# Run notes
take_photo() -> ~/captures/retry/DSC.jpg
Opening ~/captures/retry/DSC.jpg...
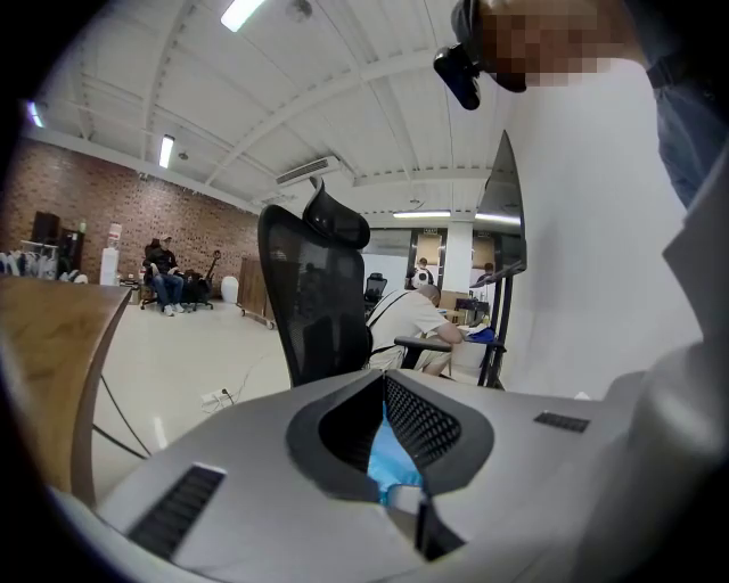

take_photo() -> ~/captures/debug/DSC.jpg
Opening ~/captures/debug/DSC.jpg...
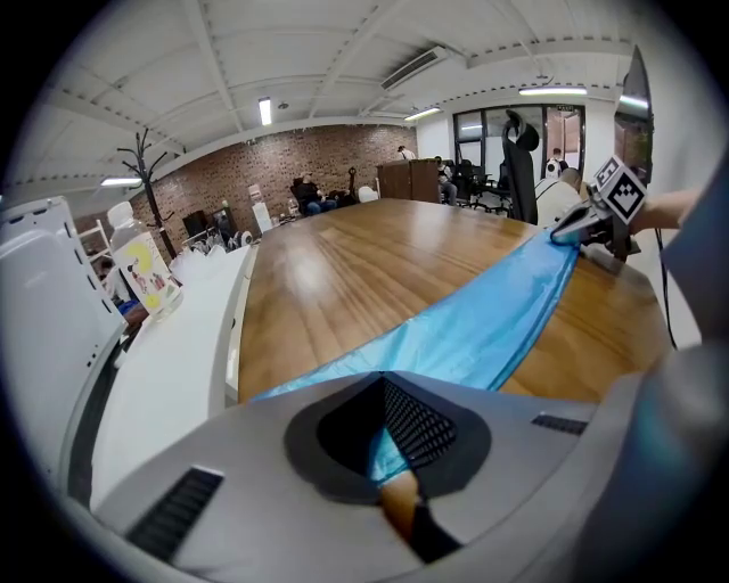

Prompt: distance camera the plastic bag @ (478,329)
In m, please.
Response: 0.14

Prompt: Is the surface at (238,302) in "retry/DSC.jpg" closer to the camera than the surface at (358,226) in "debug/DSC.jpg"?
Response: Nope

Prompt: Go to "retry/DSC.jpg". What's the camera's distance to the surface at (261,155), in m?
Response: 2.19

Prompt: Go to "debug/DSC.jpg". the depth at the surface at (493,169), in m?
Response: 3.37

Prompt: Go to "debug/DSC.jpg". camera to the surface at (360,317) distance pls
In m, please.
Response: 0.16

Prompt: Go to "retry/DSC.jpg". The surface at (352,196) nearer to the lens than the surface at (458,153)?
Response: Nope

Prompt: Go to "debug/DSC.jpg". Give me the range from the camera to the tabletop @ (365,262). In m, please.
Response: 0.26

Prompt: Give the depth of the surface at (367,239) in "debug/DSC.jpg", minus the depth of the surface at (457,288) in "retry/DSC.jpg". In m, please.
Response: -3.47

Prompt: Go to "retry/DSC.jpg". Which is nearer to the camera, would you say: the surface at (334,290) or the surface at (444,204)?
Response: surface at (334,290)

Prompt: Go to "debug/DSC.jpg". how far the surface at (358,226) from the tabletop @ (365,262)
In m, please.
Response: 0.22

